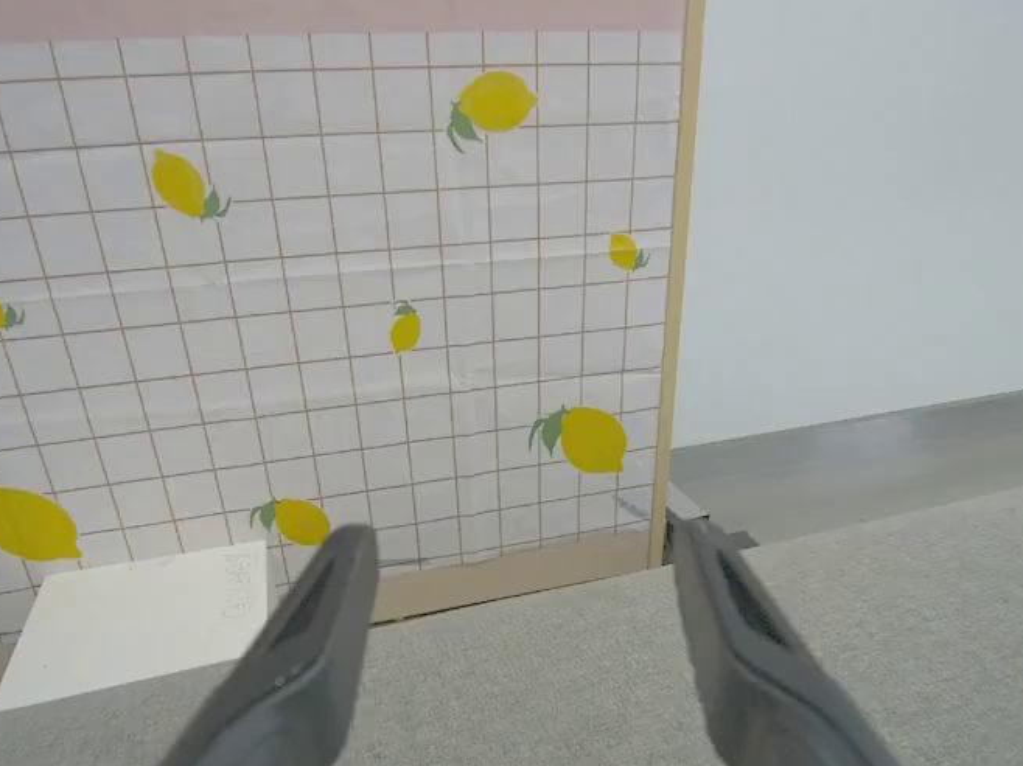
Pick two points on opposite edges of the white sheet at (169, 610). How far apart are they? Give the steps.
Actual span ≈ 23.0 cm
Endpoints: (16, 645), (268, 589)
Span in the image = √((268 − 16)² + (645 − 589)²) = 258 px
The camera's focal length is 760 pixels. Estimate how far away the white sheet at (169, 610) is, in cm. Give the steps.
Depth = focal length × actual span ÷ span in the image = 760 × 23.0 ÷ 258 = 67.8 cm
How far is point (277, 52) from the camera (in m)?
0.632
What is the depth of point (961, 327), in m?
1.205
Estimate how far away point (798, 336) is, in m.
1.126
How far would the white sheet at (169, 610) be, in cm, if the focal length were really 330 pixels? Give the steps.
Depth = focal length × actual span ÷ span in the image = 330 × 23.0 ÷ 258 = 29.4 cm
